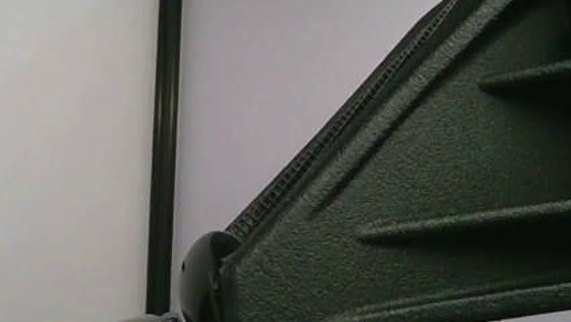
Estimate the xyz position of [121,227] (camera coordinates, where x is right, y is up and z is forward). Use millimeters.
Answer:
(-254, -103, 887)

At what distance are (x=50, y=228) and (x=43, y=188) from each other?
56mm

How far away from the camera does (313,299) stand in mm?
80

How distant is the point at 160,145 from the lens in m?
0.951

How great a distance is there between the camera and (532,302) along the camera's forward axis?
0.085 metres

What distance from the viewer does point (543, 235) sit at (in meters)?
0.090

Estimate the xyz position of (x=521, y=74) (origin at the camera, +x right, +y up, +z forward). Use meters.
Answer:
(0.037, 0.014, 0.095)

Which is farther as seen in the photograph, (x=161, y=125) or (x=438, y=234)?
(x=161, y=125)

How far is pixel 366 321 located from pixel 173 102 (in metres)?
0.910

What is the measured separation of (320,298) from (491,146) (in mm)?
36

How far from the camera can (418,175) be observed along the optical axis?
89mm

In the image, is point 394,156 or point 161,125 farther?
point 161,125

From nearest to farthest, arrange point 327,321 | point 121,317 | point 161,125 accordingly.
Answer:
point 327,321
point 121,317
point 161,125

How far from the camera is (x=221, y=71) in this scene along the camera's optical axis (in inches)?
36.77

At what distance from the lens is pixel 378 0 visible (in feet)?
2.661

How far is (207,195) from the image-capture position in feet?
3.030

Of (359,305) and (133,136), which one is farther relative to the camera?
(133,136)

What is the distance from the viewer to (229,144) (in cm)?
91.1

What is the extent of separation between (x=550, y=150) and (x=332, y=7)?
785 mm

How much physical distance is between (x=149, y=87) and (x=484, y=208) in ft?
2.978

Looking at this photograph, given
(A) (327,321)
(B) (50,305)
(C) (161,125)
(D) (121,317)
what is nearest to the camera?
(A) (327,321)

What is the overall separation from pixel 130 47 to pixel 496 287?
2.948 ft

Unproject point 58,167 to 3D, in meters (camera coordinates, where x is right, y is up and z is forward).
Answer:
(-0.315, -0.008, 0.786)
